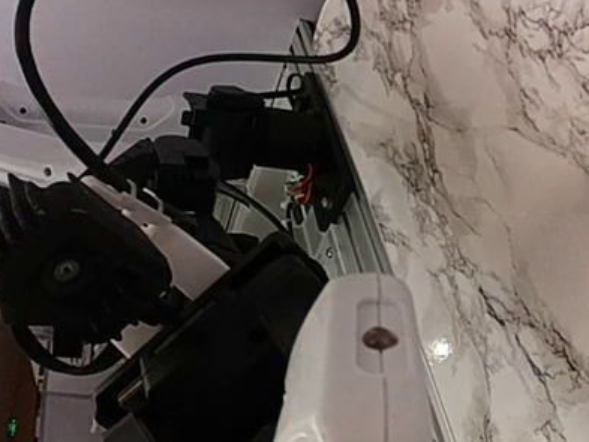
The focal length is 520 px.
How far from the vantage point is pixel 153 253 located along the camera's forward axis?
14.4 cm

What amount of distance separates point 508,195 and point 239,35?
0.513 meters

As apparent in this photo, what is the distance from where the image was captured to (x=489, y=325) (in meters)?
0.272

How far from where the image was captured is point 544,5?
24.0 cm

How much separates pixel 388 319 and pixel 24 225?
88mm

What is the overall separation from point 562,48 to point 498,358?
0.554 ft

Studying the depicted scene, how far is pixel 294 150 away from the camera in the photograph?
50.7cm

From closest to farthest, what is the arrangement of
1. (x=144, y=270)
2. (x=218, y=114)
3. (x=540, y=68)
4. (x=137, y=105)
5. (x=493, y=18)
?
(x=144, y=270) → (x=540, y=68) → (x=493, y=18) → (x=137, y=105) → (x=218, y=114)

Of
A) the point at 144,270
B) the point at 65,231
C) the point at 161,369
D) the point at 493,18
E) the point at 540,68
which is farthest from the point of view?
the point at 493,18

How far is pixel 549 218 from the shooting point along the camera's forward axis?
235 millimetres

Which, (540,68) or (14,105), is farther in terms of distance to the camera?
(14,105)

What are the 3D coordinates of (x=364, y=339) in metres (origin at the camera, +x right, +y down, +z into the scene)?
(0.010, 0.017, 0.074)

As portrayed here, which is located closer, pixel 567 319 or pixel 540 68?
pixel 567 319

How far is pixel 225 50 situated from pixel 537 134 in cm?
53.6

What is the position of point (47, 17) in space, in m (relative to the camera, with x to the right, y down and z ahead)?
(-0.337, -0.266, 0.603)

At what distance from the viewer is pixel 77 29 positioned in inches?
24.71

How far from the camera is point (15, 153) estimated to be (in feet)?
0.976

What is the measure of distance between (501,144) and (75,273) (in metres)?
0.235

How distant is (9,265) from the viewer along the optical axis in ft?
0.380

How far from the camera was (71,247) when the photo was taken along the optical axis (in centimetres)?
12.5

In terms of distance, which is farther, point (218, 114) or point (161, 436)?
point (218, 114)

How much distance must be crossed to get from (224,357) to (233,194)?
25.74 inches

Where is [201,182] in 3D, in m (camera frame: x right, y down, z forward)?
(-0.053, -0.022, 0.292)
